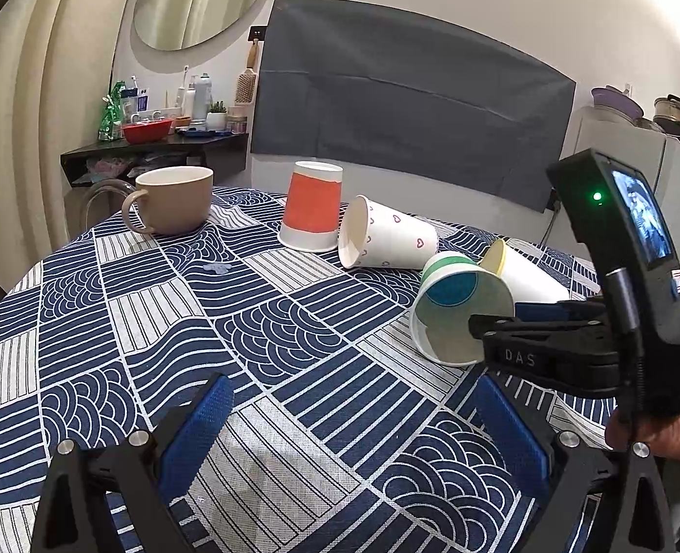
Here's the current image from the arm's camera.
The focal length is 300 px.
Depth of the surface at (120, 360) from the viewer in inches?
6.0 inches
Depth difference? the surface at (431, 122) vs. the surface at (142, 471). [inches]
33.0 inches
Let me know the depth of the surface at (265, 351). [inches]
7.5 inches
how far away is the surface at (499, 224) from the camera in this shot
[inches]
41.6 inches
